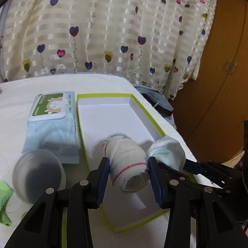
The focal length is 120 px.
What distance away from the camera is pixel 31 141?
12.0 cm

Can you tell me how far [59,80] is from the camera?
372 mm

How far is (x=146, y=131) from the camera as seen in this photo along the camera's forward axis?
26.7 cm

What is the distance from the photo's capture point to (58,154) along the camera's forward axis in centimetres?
13.8

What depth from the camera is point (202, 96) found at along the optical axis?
0.756 meters

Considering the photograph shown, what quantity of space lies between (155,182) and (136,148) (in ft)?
0.162

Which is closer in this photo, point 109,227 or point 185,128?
point 109,227

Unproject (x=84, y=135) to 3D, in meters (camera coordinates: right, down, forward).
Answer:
(-0.075, 0.022, 0.216)

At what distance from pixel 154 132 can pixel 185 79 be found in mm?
799

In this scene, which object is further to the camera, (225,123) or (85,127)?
(225,123)

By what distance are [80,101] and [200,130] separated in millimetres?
907

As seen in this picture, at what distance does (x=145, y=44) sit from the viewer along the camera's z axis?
649 mm

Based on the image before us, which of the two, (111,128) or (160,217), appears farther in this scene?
(111,128)

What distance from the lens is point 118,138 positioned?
0.443 ft

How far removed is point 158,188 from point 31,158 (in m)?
0.135

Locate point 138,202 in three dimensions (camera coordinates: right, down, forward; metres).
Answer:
(0.020, 0.115, 0.145)

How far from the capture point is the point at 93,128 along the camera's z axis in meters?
0.236

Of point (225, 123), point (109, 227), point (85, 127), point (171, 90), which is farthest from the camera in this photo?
point (171, 90)

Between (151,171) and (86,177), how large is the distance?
11.0cm

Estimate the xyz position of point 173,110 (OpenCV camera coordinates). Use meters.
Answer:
(0.469, -0.128, 1.046)

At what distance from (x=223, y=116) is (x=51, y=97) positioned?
93.4 cm

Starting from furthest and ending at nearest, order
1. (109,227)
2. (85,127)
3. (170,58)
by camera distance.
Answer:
(170,58) → (85,127) → (109,227)

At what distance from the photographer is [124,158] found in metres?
0.114
